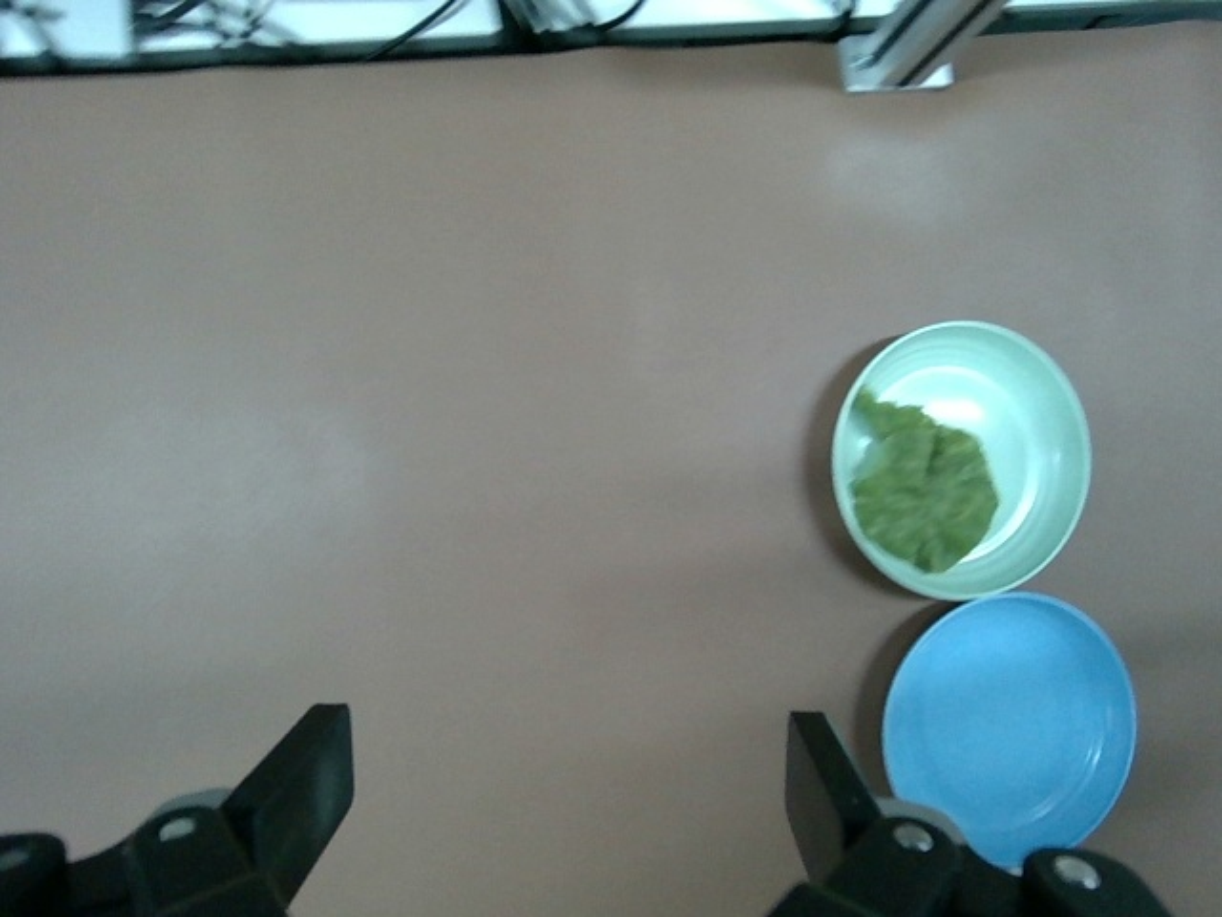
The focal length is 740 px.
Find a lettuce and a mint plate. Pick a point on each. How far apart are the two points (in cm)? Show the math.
Lettuce: pixel (927, 491), depth: about 53.3 cm
Mint plate: pixel (1047, 400), depth: about 54.4 cm
Difference in the image plane: about 11.6 cm
Depth difference = 54.4 - 53.3 = 1.1 cm
Straight-line distance = sqrt(difference in the image plane^2 + depth difference^2) = sqrt(11.6^2 + 1.1^2) = 11.7 cm
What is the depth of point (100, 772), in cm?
46.6
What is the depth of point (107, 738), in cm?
46.7
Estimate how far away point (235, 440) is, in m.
0.48
